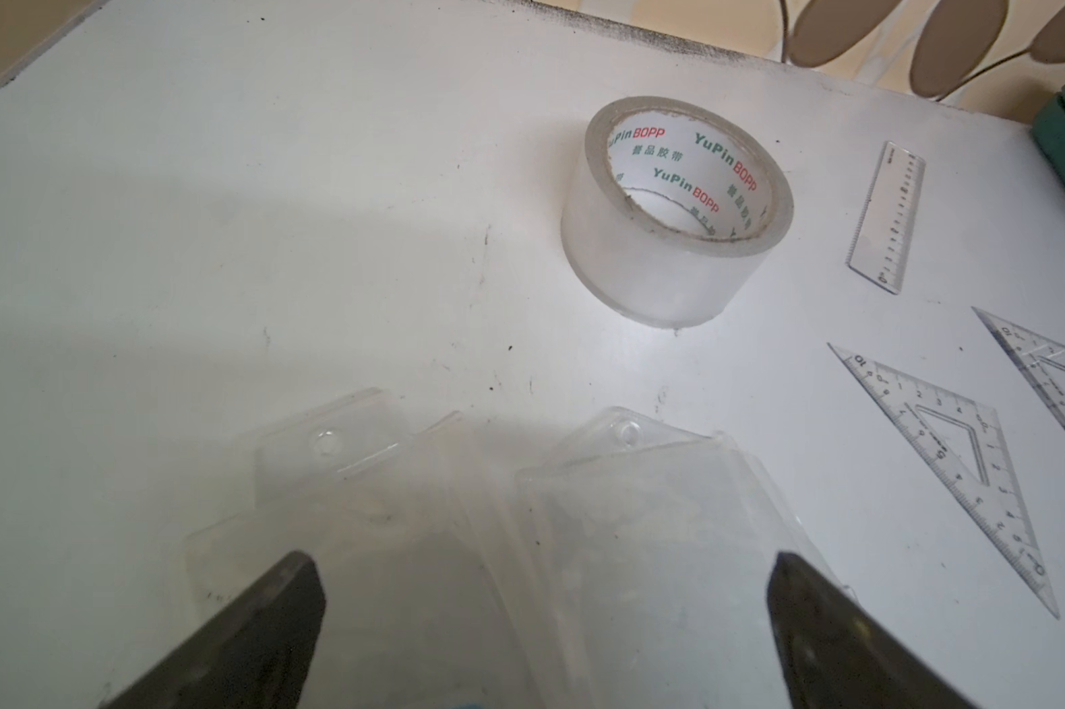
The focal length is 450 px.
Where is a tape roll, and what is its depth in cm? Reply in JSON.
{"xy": [678, 208], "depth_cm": 25.4}
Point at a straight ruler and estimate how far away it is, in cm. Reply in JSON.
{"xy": [880, 244], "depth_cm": 27.3}
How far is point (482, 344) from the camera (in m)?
0.187
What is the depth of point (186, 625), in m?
0.123
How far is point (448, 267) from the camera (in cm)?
20.4
